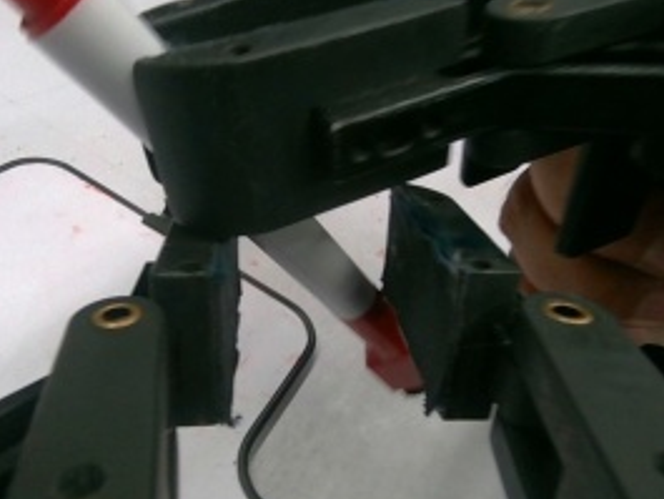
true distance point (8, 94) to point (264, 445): 233 millimeters
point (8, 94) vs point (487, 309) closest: Point (487, 309)
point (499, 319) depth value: 83 millimeters
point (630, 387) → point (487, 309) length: 22 millimeters
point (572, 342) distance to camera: 71 millimeters
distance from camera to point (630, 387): 63 millimeters
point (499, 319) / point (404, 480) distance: 131 millimeters
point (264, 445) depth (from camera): 183 millimeters
